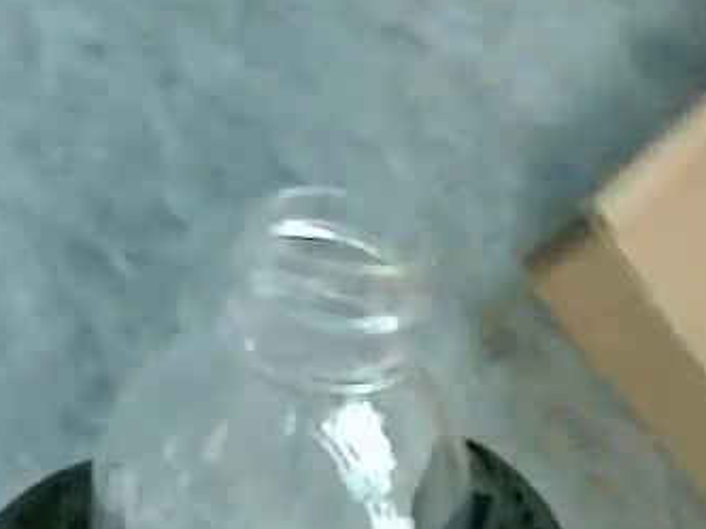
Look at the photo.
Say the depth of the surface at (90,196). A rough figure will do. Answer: 21 cm.
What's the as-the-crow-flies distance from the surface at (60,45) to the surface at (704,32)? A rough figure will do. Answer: 17 cm.
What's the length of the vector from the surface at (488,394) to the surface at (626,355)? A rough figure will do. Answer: 3 cm.
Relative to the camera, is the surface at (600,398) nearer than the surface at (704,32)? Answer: Yes.
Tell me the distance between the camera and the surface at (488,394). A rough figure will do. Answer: 22 cm.
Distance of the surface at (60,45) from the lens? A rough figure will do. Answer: 22 cm.
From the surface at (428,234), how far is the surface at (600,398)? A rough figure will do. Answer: 6 cm.
